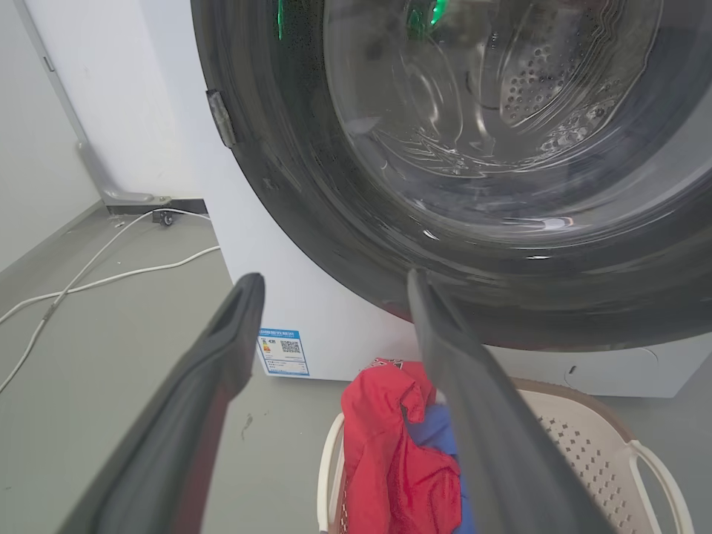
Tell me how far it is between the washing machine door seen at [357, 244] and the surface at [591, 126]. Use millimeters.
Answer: Looks like 254 mm.
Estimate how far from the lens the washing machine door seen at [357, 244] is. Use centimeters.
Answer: It's about 37.0 cm away.
